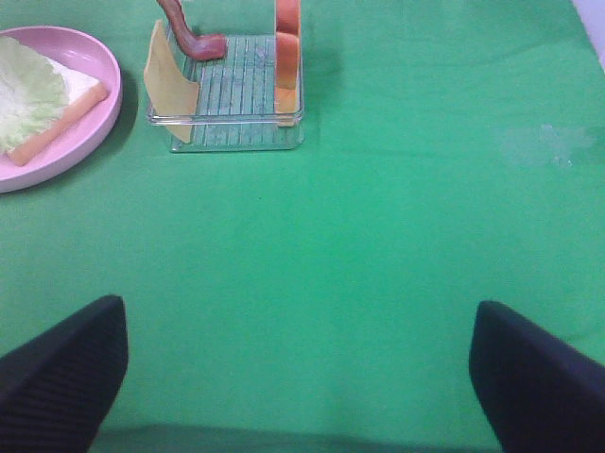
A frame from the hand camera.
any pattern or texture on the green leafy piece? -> Wrinkled, leaf-like texture
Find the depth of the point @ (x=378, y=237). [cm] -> Approx. 37.5 cm.
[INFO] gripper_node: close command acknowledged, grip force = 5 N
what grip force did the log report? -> The log reported a grip force of 5 N.
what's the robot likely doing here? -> It looks like it's putting together a sandwich from toy food pieces.
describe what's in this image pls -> A robot gripper's two dark fingers are over a green surface, with a wire rack holding a few flat food-like pieces and a pink plate with what looks like bread and lettuce at the top left.
